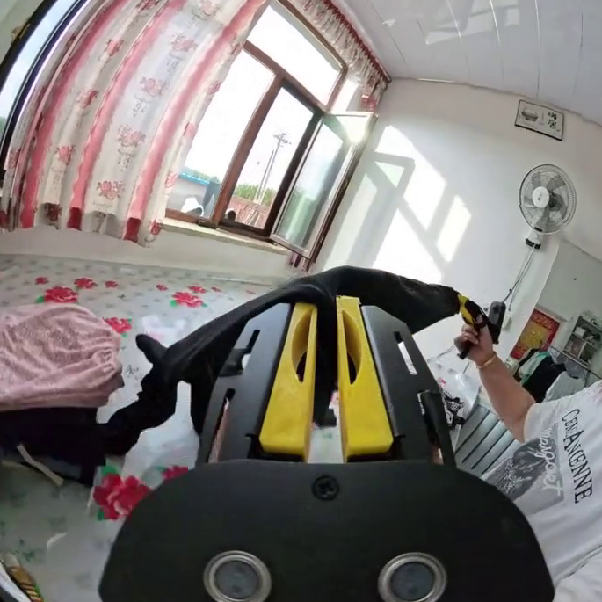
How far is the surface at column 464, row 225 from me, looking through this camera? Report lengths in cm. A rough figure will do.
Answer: Relative to the camera, the surface at column 464, row 225 sits at a depth of 156 cm.
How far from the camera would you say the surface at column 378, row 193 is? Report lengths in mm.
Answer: The camera sees the surface at column 378, row 193 at a depth of 2025 mm.
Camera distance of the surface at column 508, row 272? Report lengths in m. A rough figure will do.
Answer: Measured from the camera, the surface at column 508, row 272 is 1.36 m away.
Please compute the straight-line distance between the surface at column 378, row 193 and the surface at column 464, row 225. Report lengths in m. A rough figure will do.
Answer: Straight-line distance, the surface at column 378, row 193 to the surface at column 464, row 225: 0.82 m.
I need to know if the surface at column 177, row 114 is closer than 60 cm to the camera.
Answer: Nope.
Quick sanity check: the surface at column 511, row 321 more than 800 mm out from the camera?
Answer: Yep.
